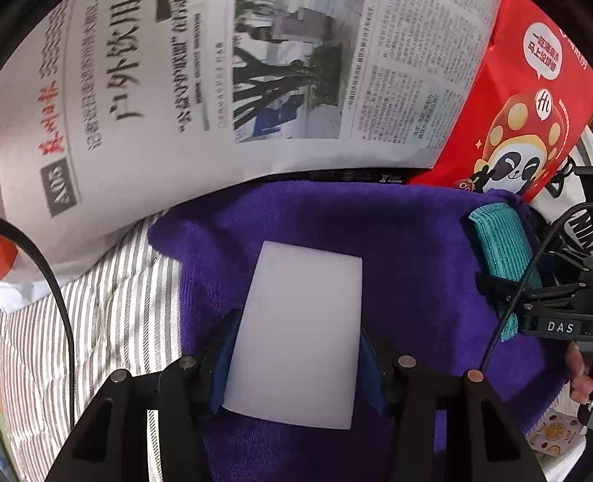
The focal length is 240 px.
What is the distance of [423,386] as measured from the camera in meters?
0.06

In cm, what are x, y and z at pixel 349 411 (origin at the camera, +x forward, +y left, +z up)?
(7.8, -2.2, -6.9)

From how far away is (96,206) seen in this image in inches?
2.79

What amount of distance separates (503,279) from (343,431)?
0.531 ft

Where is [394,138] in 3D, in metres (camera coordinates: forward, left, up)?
(0.141, -0.064, 0.068)

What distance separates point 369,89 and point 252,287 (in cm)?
12.2

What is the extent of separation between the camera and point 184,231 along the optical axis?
0.12 meters

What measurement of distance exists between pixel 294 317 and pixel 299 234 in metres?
0.06

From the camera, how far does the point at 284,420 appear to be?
0.07m

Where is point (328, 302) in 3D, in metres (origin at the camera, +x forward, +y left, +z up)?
(0.105, -0.014, -0.027)

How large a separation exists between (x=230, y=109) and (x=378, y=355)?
0.415 feet

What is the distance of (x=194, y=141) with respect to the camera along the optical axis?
102 millimetres

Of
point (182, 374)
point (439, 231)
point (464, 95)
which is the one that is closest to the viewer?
point (182, 374)

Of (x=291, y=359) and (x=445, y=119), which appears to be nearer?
(x=291, y=359)

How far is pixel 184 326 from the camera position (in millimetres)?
98

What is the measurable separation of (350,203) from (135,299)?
0.16 metres

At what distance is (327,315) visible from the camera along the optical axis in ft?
0.33

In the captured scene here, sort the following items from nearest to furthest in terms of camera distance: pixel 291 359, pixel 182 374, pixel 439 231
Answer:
1. pixel 182 374
2. pixel 291 359
3. pixel 439 231

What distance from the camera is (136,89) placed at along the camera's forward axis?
0.07 meters

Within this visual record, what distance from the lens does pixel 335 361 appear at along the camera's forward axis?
0.09 m

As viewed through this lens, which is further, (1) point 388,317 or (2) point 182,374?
(1) point 388,317

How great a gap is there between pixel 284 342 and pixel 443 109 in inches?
6.76
